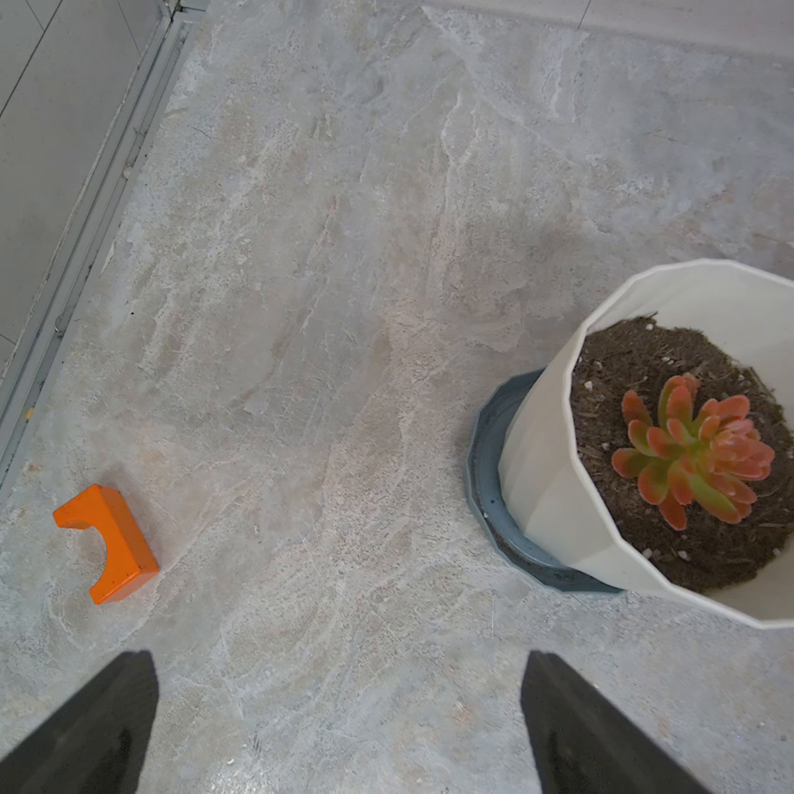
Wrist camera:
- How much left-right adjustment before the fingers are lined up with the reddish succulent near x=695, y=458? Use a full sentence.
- To be in line with the reddish succulent near x=695, y=458, the fingertips should slide 15.4cm right.
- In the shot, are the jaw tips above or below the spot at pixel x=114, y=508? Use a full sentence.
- In the shot, the jaw tips are below the spot at pixel x=114, y=508.
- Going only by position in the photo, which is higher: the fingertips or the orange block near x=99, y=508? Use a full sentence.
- The orange block near x=99, y=508 is higher in the photo.
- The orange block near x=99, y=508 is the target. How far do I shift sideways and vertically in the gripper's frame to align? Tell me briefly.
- Move the gripper 14.4cm left and 7.7cm down.
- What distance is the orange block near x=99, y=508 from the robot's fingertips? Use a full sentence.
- The Euclidean distance from the gripper fingertips to the orange block near x=99, y=508 is 22.3cm.
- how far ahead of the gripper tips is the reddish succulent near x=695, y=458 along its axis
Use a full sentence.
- The approach-axis offset between the TCP and the reddish succulent near x=695, y=458 is 10.1cm.
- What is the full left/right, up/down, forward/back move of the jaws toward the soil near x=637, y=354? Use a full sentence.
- The TCP reaches the soil near x=637, y=354 after a tool-frame translation of 15.1cm right, 1.3cm up and 15.2cm forward.
